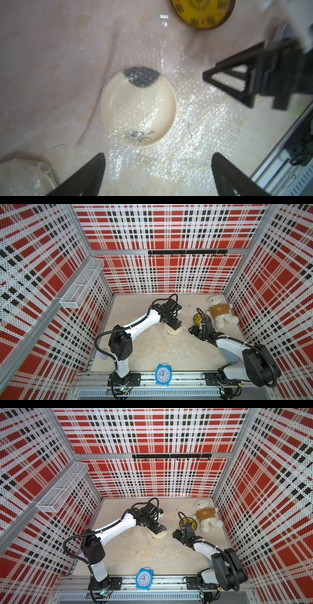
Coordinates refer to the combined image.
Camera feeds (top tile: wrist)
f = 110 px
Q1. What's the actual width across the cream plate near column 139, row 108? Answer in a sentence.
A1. The breadth of the cream plate near column 139, row 108 is about 16.1 centimetres.

